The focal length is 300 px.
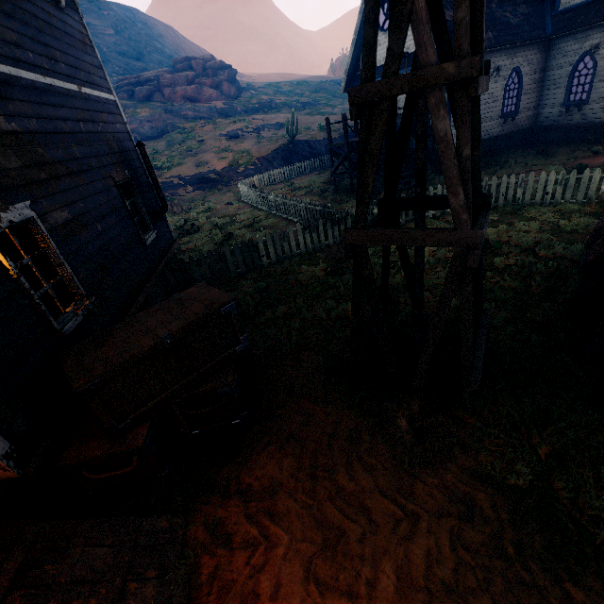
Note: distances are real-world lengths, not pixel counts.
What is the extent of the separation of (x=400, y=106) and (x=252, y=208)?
445 inches

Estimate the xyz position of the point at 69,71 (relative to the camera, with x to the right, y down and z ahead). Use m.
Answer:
(-4.70, -4.66, 6.10)

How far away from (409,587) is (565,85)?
22.5m

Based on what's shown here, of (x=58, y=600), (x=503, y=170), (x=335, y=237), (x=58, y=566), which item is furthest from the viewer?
(x=503, y=170)

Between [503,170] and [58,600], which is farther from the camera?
[503,170]

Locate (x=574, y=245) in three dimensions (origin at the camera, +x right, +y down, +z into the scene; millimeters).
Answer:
(6265, -1292, 6949)

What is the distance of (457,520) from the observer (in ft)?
9.91

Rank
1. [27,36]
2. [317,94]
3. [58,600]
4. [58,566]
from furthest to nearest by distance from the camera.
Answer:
[317,94] > [27,36] > [58,566] > [58,600]

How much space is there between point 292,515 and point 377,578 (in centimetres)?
90

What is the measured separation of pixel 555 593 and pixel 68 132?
897 centimetres

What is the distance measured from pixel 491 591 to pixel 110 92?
454 inches

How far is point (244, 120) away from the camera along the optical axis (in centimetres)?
3672

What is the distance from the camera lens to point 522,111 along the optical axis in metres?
16.8

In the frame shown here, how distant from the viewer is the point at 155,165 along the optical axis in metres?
27.7

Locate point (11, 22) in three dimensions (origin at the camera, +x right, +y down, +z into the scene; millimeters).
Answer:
(-4587, -4423, 4773)

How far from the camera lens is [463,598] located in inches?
100.0

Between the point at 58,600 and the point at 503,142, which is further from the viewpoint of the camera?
the point at 503,142

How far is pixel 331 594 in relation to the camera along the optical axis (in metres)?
2.59

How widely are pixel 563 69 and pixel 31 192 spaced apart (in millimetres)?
22772

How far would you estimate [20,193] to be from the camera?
4121 mm

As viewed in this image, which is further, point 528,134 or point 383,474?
point 528,134

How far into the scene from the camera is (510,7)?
15.2m

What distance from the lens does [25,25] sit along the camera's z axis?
5.09 m
